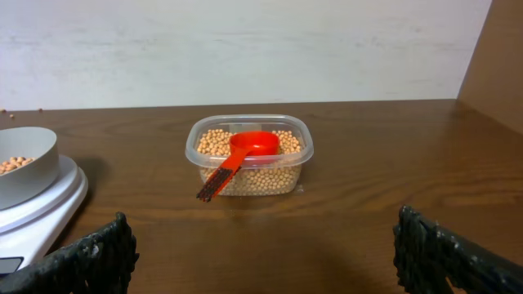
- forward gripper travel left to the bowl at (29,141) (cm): 23.4
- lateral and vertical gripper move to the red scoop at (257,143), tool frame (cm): 0.4 left, 6.5 down
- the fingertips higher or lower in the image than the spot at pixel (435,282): higher
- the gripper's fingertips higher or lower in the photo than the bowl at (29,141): lower
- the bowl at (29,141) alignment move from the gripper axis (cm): 29.5 left, 6.4 down
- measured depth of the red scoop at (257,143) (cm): 33.4
